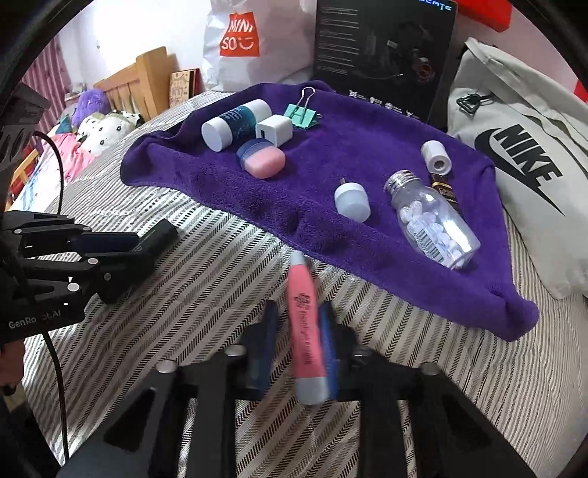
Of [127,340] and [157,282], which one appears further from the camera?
[157,282]

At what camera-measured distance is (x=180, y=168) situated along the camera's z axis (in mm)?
161

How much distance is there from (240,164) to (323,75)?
270 millimetres

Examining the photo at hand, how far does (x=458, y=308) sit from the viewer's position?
0.344 feet

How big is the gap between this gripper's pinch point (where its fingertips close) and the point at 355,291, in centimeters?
3.6

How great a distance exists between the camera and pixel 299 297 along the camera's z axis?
0.396ft

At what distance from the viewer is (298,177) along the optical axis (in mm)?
186

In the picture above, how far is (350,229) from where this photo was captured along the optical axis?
11.5 cm

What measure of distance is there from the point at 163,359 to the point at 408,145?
0.308 m

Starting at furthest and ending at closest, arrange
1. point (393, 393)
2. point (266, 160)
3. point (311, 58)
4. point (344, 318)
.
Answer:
point (311, 58)
point (266, 160)
point (344, 318)
point (393, 393)

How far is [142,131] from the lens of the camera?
0.919ft

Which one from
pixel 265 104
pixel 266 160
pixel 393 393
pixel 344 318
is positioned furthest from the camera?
pixel 265 104

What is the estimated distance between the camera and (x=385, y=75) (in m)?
0.246

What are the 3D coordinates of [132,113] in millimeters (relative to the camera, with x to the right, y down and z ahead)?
(-918, -753, 822)

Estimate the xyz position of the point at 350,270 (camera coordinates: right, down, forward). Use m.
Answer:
(0.032, 0.013, 0.138)

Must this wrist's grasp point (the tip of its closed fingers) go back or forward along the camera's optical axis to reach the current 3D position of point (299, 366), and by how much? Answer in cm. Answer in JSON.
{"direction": "back", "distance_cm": 2.8}

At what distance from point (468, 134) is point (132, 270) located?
380 mm

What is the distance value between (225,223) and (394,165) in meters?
0.172

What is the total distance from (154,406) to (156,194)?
7.73 inches

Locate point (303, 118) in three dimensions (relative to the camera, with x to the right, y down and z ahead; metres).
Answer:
(0.006, -0.155, 0.234)

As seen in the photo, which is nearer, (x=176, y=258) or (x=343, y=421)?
(x=343, y=421)

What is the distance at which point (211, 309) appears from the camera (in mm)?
126

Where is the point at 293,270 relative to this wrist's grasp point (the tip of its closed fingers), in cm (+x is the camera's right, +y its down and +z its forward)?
(-0.4, -2.5, 0.2)

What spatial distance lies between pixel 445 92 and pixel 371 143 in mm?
181

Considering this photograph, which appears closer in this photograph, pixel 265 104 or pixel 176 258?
pixel 176 258

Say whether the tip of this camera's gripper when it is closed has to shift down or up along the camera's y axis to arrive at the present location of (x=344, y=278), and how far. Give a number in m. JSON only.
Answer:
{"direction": "up", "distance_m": 0.019}

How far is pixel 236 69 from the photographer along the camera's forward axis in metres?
0.290
